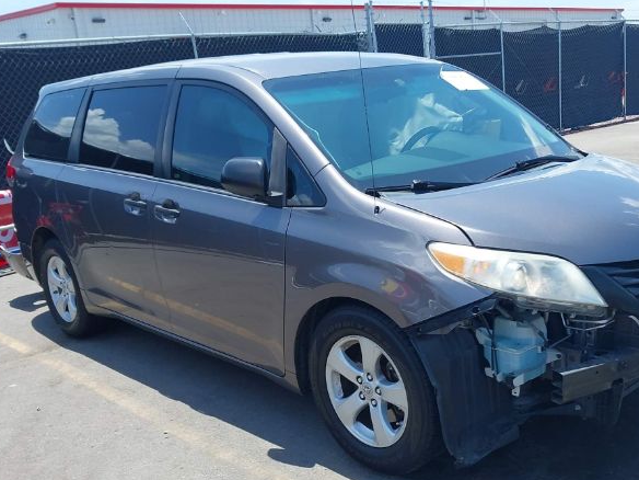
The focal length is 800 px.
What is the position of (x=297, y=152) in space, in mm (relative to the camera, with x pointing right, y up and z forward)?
(-108, 422, 3909)

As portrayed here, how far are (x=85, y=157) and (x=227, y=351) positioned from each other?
6.41 ft

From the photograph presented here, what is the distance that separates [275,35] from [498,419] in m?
10.1

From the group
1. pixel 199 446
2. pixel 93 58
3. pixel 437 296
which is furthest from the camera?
pixel 93 58

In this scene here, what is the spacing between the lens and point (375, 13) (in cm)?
2482

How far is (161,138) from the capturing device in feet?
15.6

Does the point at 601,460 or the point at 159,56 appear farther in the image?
the point at 159,56

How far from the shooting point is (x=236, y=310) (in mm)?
4252

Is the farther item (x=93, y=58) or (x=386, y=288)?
(x=93, y=58)

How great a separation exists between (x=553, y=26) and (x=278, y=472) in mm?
17787

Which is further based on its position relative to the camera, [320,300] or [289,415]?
[289,415]

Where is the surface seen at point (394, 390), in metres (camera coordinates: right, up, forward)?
(0.33, -0.66, 3.45)

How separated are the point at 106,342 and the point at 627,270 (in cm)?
408

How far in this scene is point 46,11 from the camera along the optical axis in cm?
2036

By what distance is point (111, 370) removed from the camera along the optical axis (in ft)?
17.9

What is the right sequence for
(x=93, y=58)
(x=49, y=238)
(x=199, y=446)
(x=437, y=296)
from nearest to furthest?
(x=437, y=296) → (x=199, y=446) → (x=49, y=238) → (x=93, y=58)

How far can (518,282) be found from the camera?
3.18m

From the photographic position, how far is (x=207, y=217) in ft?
14.2

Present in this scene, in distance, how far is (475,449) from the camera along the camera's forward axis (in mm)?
3239

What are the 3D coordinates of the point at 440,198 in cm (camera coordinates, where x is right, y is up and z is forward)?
(55, 19, 359)

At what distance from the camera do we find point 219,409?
4637 mm

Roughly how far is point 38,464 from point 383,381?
77.7 inches

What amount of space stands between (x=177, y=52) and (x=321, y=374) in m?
8.59
